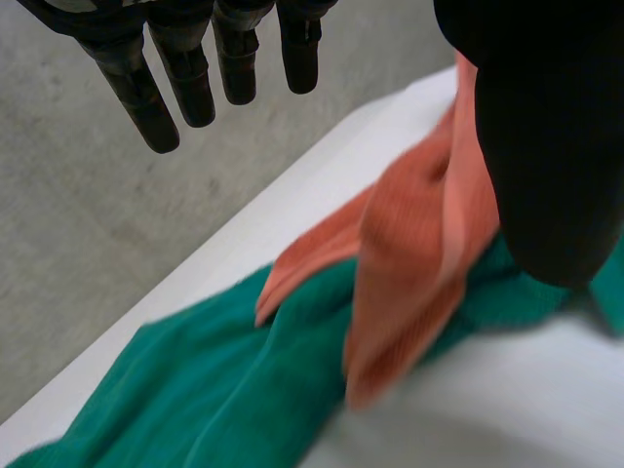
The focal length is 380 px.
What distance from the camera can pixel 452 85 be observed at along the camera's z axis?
669 mm

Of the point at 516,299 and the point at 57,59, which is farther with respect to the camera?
the point at 57,59

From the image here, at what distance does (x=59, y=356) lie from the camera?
1.976ft

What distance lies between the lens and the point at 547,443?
0.532 ft

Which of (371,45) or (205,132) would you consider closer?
(205,132)

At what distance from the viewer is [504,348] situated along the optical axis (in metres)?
0.21

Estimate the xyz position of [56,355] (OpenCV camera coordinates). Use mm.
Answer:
(-406, 187, 599)

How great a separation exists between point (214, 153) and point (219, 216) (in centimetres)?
12.5

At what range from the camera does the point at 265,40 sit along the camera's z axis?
2.689ft

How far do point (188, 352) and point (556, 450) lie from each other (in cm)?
30.1

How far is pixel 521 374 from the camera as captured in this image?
19.2cm

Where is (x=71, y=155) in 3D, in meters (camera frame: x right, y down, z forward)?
(-0.386, -0.131, 0.607)

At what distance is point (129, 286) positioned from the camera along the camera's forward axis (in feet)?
2.18

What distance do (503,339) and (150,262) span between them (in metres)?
0.62

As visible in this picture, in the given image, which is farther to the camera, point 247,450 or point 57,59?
point 57,59

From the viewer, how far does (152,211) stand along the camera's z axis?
0.69 metres

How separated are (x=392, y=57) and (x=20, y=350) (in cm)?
106.6
